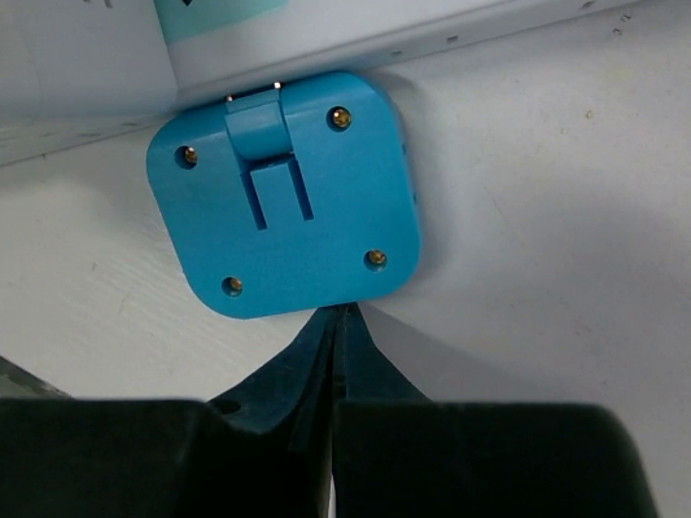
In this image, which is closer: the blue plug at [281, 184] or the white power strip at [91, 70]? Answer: The white power strip.
